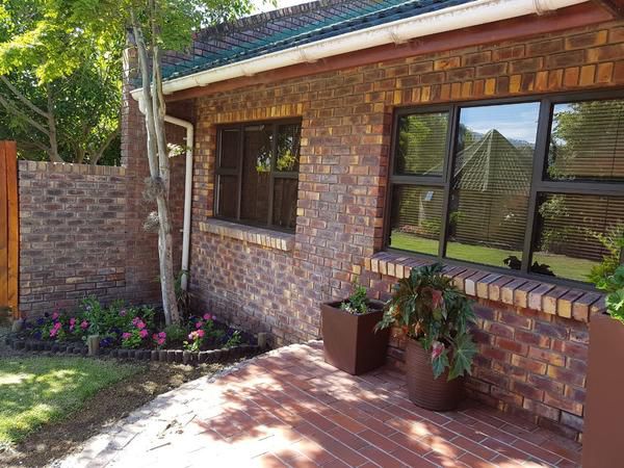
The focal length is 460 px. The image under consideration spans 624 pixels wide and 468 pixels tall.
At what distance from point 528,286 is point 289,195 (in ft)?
9.77

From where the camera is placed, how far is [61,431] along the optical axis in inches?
140

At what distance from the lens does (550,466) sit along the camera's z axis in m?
2.61

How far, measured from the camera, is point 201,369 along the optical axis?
4812mm

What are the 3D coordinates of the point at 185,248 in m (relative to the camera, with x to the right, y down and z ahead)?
(-1.88, 0.21, 6.80)

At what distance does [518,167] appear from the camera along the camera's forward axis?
3359mm

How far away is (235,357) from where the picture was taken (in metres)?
5.12

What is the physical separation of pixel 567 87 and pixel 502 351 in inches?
72.4

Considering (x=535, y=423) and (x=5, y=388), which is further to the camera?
(x=5, y=388)

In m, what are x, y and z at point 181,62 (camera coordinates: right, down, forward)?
(-1.89, -2.48, 6.65)

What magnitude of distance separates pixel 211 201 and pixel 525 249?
4453 millimetres

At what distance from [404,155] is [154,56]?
2969 millimetres

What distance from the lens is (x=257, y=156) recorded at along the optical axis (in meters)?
5.90

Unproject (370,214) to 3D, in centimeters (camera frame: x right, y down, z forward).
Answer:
(54, -18, 421)

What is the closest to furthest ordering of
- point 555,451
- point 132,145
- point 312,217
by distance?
1. point 555,451
2. point 312,217
3. point 132,145

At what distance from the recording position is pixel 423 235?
3961 millimetres

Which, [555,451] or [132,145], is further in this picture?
[132,145]

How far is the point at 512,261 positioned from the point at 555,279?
332mm

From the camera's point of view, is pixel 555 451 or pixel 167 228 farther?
pixel 167 228

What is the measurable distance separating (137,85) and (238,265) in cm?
288

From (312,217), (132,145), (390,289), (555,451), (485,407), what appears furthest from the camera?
(132,145)

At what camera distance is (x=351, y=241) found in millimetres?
4406

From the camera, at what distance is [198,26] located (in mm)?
5180
